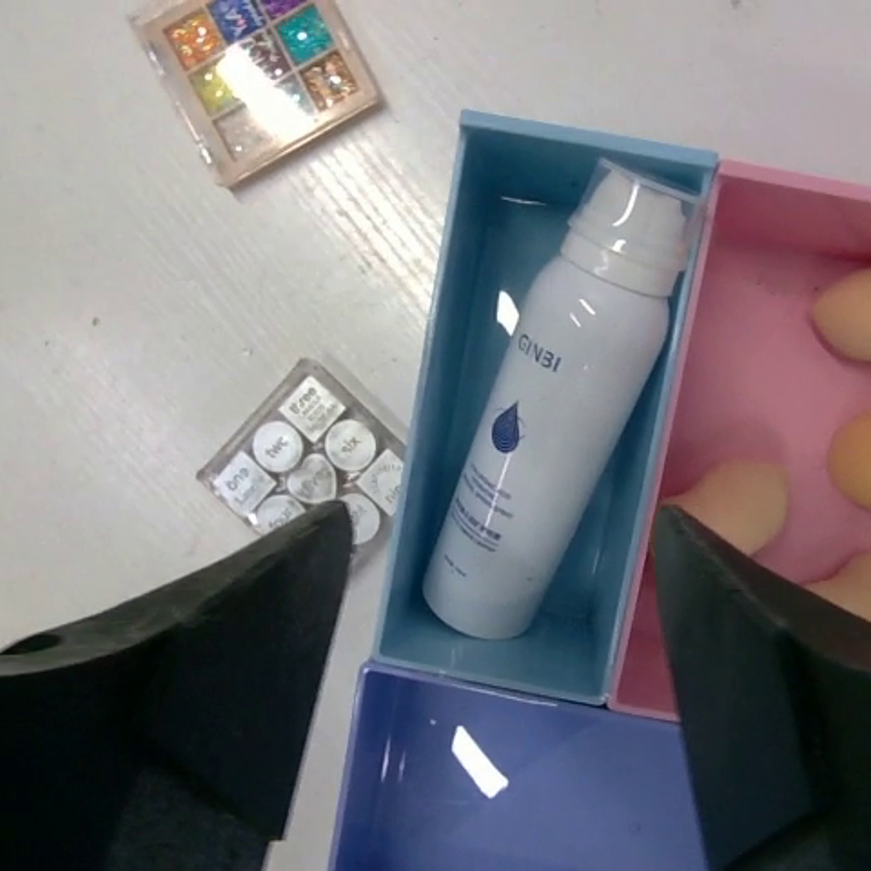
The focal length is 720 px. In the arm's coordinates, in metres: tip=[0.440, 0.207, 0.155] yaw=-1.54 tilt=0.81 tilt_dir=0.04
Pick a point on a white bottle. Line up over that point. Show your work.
White bottle: pixel (552, 418)
Going straight down, the gripper lands at: (512, 478)
Offset right in the image ≈ 0.012 m
Offset up in the image ≈ 0.019 m
Image right, in the arm's axes = (cos(yaw), sin(yaw)) = (cos(-1.54), sin(-1.54)) = (0.031, -1.000)
Image up, in the arm's axes = (-sin(yaw), cos(yaw)) = (1.000, 0.031)
Move = offset right * image right + offset up * image up = 0.012 * (0.031, -1.000) + 0.019 * (1.000, 0.031) = (0.019, -0.011) m
New position = tip + move = (0.440, 0.207) + (0.019, -0.011) = (0.459, 0.196) m
Distance to move = sqrt(0.019^2 + (-0.011)^2) = 0.022 m
Lined up to begin with (within 0.02 m)? 0.022 >= 0.02, so no
